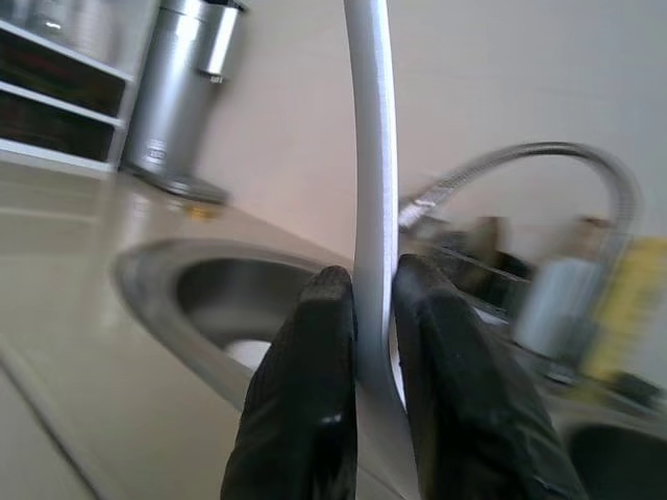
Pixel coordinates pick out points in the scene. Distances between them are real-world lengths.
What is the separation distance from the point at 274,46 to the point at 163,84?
0.794 feet

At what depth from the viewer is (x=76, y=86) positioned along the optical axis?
753 mm

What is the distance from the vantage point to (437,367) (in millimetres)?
63

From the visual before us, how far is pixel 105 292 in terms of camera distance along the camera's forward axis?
1.014 ft

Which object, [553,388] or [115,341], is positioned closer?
[115,341]

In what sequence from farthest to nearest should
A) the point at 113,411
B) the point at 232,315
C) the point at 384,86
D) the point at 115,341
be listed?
the point at 232,315, the point at 115,341, the point at 113,411, the point at 384,86

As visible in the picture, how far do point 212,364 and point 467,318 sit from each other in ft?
0.725

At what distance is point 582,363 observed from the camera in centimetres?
45.5

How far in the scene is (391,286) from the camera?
0.287ft

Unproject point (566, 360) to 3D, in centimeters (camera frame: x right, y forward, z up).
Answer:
(25.3, 45.8, -12.6)

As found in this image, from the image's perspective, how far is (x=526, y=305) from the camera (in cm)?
54.7

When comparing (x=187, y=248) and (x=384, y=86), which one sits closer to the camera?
(x=384, y=86)

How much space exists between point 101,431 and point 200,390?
58 millimetres

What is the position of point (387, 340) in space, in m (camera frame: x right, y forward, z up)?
(0.011, 0.087, -0.020)

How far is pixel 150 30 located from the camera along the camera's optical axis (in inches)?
32.19

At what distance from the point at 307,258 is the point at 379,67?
0.587m

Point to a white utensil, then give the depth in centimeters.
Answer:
[371,198], 8.8 centimeters

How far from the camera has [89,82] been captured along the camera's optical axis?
764 mm
